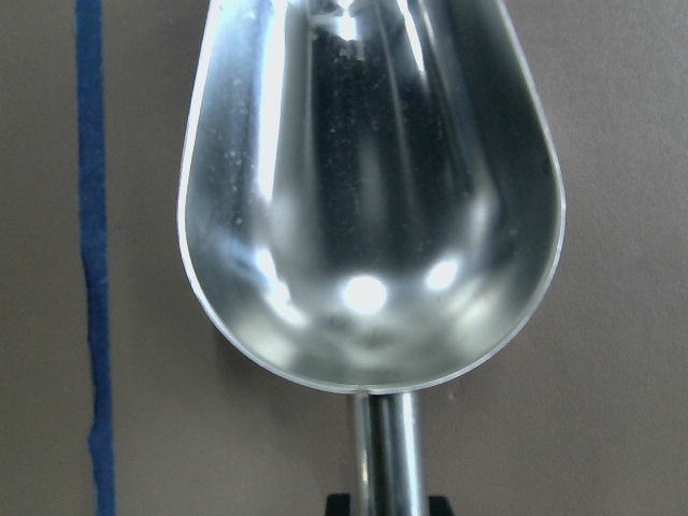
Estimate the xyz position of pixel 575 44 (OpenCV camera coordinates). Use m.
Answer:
(0.077, -0.071, 0.166)

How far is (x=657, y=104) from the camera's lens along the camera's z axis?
6.50 inches

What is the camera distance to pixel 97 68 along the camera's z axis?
0.571ft

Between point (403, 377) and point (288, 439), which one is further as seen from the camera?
point (288, 439)

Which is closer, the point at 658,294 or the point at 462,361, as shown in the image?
the point at 462,361

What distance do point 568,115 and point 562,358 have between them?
0.08 meters

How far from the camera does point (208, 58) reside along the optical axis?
0.15m

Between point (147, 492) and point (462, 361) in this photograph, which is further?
point (147, 492)

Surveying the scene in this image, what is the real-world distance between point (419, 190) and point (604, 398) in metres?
0.09

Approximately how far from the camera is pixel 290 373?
0.14 meters

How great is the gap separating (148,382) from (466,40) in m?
0.16

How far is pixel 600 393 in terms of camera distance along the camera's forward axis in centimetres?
16.6

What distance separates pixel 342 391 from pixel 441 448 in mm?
55

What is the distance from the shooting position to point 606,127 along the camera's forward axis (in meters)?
0.17

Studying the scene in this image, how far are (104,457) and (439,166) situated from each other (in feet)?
0.50

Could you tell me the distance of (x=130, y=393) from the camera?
0.17m

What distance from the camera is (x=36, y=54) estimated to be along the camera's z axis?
0.575 feet

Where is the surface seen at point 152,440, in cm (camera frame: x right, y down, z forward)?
(-6.7, 6.4, 17.3)

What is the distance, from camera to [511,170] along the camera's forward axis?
0.512ft

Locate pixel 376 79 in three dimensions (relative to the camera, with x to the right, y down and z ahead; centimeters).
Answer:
(1.0, -5.8, 16.4)

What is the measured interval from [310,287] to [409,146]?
5.6 cm
